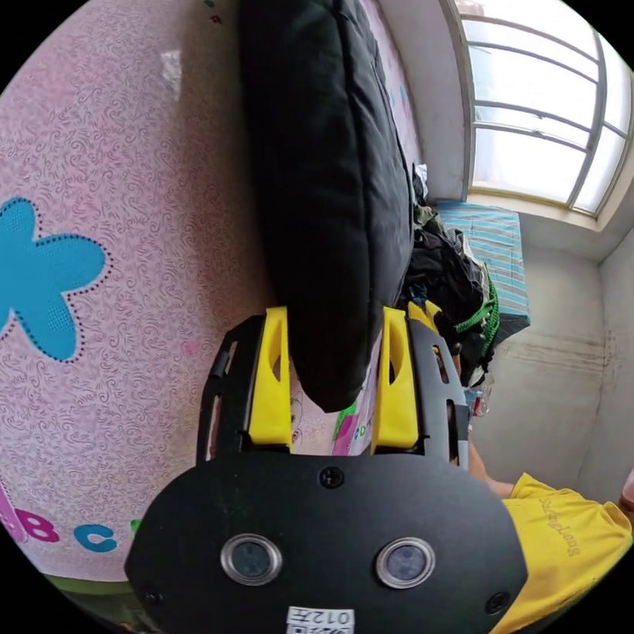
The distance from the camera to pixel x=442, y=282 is 0.93 metres.
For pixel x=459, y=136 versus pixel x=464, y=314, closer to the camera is pixel x=464, y=314.
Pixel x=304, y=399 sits 0.39 metres from the camera.
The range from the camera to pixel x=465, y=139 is 1.41 metres.
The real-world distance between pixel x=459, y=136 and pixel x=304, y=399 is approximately 2.60 metres.
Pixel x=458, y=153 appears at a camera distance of 1.60 metres.
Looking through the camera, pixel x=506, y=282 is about 1.66 metres away.
